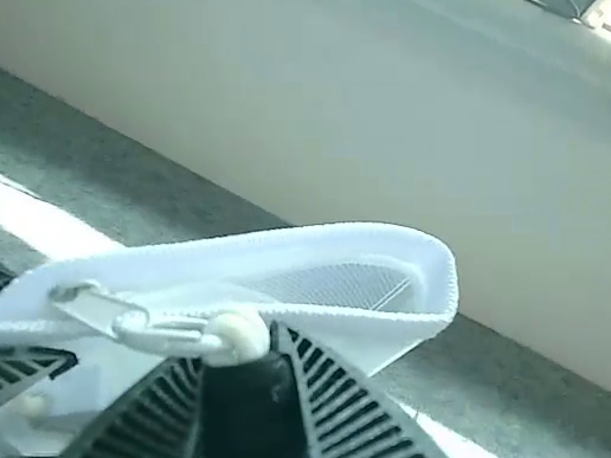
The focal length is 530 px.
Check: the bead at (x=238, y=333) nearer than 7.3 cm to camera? no
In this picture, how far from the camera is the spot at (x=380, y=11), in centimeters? around 43.3 cm
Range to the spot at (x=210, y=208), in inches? around 21.3 in
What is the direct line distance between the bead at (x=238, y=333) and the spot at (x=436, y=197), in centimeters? around 39.6 cm
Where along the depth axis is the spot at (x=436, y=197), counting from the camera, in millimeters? around 484 mm
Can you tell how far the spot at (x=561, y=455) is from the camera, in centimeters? around 40.2 cm
